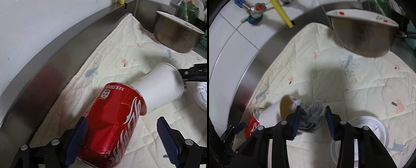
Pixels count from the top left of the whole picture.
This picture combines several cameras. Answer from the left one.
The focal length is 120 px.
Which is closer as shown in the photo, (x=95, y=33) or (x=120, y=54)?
(x=95, y=33)

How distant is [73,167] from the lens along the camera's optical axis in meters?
0.136

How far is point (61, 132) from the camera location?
15.1cm

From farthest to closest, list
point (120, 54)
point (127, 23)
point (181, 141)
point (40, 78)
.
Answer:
1. point (127, 23)
2. point (120, 54)
3. point (40, 78)
4. point (181, 141)

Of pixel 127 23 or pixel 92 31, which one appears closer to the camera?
pixel 92 31

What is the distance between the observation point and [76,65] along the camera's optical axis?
0.169 meters

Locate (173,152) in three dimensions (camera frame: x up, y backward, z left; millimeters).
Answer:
(-49, -62, -47)

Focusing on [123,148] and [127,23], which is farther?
[127,23]

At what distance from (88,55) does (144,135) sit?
6.38 inches

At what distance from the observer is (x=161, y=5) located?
36.9cm

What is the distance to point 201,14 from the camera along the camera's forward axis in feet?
1.174

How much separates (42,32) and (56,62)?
4.3 centimetres

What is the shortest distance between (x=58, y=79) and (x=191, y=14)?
59.8 cm

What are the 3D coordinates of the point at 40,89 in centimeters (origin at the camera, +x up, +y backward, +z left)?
(-0.6, -11.2, 6.7)

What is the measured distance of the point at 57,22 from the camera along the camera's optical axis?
0.437 ft

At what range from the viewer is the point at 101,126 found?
4.66 inches

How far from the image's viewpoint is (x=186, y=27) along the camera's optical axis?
240 mm

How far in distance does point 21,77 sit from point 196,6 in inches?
28.09

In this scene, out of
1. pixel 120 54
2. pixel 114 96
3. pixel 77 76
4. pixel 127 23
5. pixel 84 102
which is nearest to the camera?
pixel 114 96

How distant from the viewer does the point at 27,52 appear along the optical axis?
4.19 inches

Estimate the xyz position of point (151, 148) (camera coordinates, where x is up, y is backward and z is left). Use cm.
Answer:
(-10.2, -15.2, -7.1)

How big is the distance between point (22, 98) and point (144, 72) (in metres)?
0.241

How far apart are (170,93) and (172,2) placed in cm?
50.1
